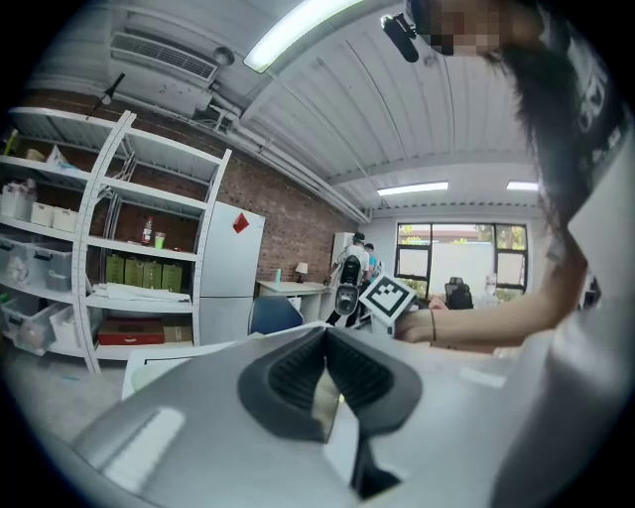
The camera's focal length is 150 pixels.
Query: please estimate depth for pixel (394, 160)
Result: 206 cm
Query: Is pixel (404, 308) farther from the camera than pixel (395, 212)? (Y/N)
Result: N
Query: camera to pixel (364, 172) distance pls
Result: 221 cm
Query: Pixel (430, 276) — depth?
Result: 337 cm
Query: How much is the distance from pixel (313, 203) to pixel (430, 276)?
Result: 343 cm
